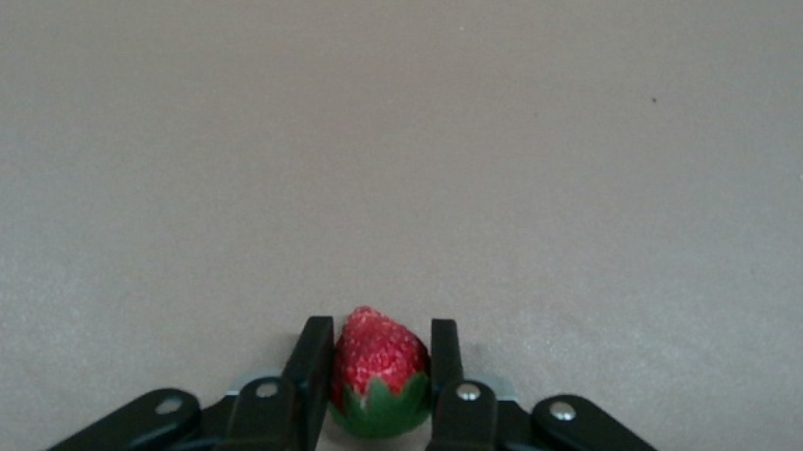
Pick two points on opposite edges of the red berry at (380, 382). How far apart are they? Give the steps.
True size ≈ 3.3 cm
Edge pixels: (380, 313), (380, 439)
Apparent size = 439 - 313 = 126 px
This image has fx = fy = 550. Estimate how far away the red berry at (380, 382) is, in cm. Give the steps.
Depth = focal length · true size / apparent size = 550 · 3.3 / 126 = 14.4 cm
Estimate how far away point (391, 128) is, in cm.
20.5
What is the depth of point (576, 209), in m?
0.199
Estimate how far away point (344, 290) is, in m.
0.176
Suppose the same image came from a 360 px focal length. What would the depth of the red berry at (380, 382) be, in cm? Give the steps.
Depth = focal length · true size / apparent size = 360 · 3.3 / 126 = 9.4 cm
